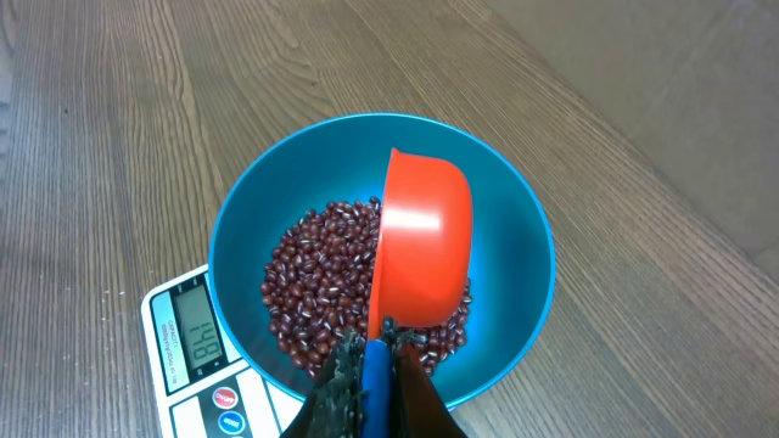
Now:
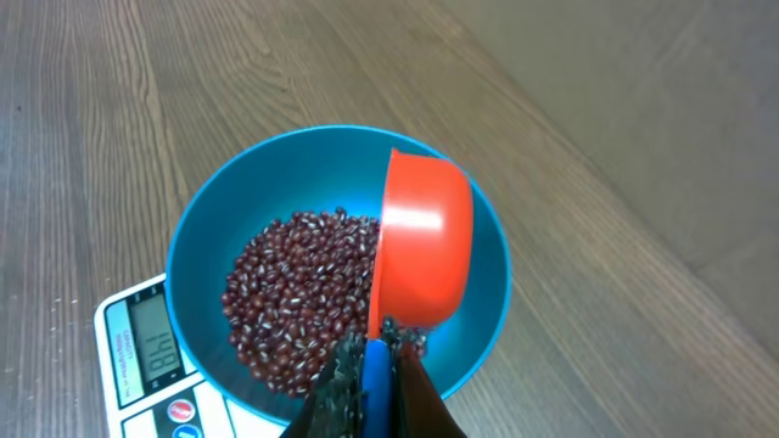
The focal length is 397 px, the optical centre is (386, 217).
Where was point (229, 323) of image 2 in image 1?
[269, 312]
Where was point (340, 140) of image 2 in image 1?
[373, 128]
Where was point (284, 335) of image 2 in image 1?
[323, 323]
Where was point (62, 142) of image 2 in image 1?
[105, 142]
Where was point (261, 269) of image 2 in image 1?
[298, 259]
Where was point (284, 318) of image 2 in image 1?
[322, 306]
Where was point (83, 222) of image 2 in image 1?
[127, 217]
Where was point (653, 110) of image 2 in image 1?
[702, 86]
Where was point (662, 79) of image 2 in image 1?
[713, 52]
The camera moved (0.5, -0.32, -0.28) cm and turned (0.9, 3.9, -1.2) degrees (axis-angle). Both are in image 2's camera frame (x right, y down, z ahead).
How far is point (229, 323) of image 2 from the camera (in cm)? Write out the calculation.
In image 1: (269, 312)
Lens distortion: small
Without the rotation = (269, 312) rotated by (-0.9, -3.9, 1.2) degrees = (236, 318)
Parallax in x = 236 − 229 = 7 px, too small to triangulate
Depth ≈ 21.2 cm
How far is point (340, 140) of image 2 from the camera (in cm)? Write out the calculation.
In image 1: (373, 128)
Lens distortion: small
Without the rotation = (373, 128) rotated by (-0.9, -3.9, 1.2) degrees = (348, 134)
Parallax in x = 348 − 340 = 8 px, too small to triangulate
Depth ≈ 24.5 cm
